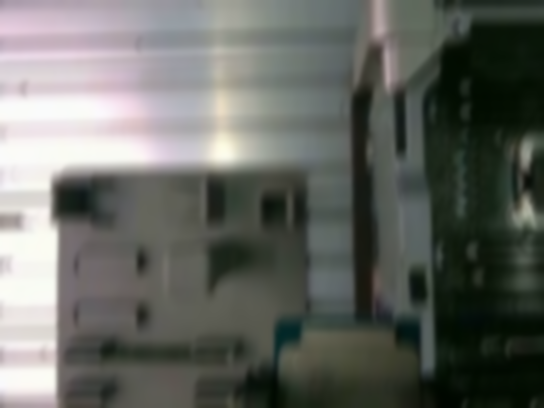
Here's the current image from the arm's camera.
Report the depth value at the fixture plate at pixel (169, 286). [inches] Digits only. 12.1
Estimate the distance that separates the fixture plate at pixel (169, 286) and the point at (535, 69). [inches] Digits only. 13.4
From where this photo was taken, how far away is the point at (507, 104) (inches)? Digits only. 16.2
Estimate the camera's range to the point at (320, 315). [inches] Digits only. 17.4
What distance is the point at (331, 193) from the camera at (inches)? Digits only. 17.5
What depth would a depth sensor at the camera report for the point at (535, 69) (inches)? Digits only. 15.9
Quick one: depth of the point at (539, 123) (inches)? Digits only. 16.1
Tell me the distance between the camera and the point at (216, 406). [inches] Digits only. 16.6
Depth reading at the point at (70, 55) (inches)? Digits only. 18.5
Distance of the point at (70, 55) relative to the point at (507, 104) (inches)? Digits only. 15.3
